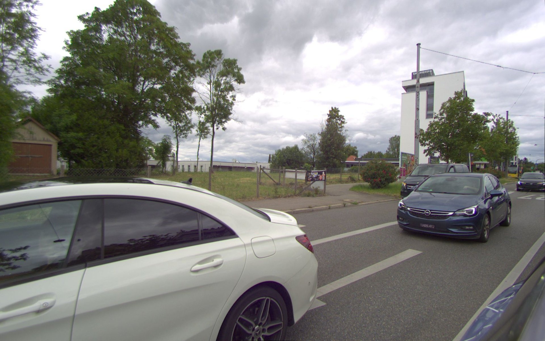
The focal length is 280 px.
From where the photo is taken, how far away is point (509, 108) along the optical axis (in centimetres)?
4662

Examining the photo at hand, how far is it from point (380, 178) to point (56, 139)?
21986mm

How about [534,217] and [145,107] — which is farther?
[145,107]

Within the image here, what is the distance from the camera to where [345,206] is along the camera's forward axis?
11331mm

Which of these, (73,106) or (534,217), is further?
(73,106)

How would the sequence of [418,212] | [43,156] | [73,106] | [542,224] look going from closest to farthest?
[418,212] < [542,224] < [43,156] < [73,106]

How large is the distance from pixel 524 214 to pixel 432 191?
568 centimetres

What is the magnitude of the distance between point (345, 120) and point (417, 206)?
210 feet

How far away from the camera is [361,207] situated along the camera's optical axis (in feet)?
36.1

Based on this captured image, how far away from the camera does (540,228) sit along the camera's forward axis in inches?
284

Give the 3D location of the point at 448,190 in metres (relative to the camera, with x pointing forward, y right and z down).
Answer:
(6.74, 4.31, 0.53)

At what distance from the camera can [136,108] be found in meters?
25.1

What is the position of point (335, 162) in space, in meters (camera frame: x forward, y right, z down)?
(60.24, 14.34, -0.86)

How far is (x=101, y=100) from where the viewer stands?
24.6 meters

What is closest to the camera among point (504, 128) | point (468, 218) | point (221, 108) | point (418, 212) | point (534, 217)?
point (468, 218)

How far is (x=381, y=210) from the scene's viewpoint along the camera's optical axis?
401 inches

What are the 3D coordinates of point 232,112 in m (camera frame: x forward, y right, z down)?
(34.64, -4.41, -6.49)

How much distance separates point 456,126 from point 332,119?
38.8 metres

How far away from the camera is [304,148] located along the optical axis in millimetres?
62132

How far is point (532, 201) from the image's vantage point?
1373 centimetres

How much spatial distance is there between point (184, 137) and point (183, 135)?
0.38 m

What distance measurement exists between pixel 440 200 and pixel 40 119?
2448cm

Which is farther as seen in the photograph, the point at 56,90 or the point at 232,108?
the point at 232,108
